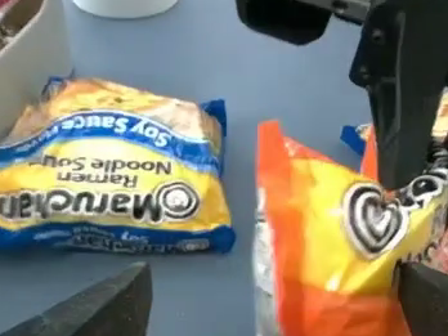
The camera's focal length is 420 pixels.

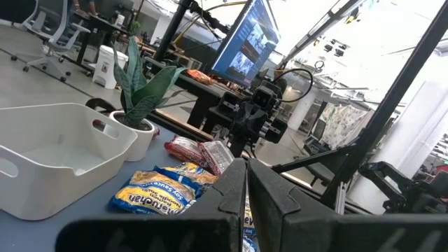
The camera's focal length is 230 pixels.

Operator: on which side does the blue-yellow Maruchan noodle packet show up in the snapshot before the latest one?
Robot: Left.
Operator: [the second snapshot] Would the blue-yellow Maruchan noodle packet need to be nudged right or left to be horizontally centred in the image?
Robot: Right.
